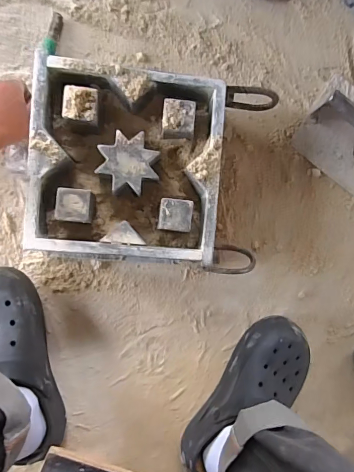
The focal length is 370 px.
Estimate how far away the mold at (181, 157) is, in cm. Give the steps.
Endpoints: (32, 67), (278, 103)
Real span ≈ 32.2 cm
Apparent span = √((278 − 32)² + (103 − 67)²) = 249 px
Distance = focal length × real span / apparent span = 370 × 32.2 / 249 = 47.8 cm
